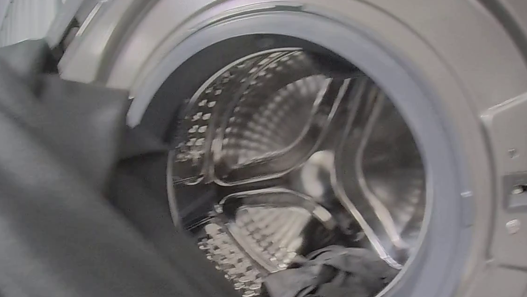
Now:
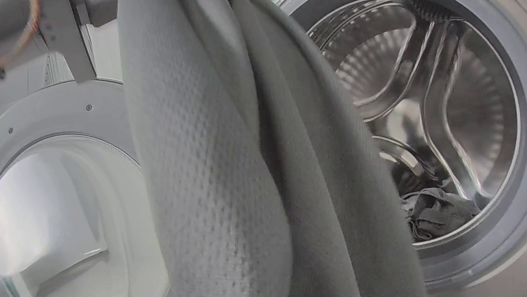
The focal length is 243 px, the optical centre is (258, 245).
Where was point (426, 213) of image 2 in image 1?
[325, 289]
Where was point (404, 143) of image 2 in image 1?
[317, 197]
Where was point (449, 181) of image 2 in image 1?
[363, 234]
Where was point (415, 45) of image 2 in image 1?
[334, 91]
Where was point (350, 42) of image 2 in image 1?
[267, 87]
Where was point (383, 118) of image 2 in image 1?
[297, 170]
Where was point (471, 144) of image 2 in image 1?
[390, 191]
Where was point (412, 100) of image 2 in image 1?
[328, 151]
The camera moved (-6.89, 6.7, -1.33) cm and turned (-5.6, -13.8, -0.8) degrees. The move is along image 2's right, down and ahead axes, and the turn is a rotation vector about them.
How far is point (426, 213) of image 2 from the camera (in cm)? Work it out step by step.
In image 1: (325, 289)
Lens distortion: too large to triangulate
Depth by eye ≈ 27.7 cm
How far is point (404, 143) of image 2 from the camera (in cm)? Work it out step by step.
In image 1: (317, 197)
Lens distortion: too large to triangulate
Depth by eye ≈ 40.9 cm
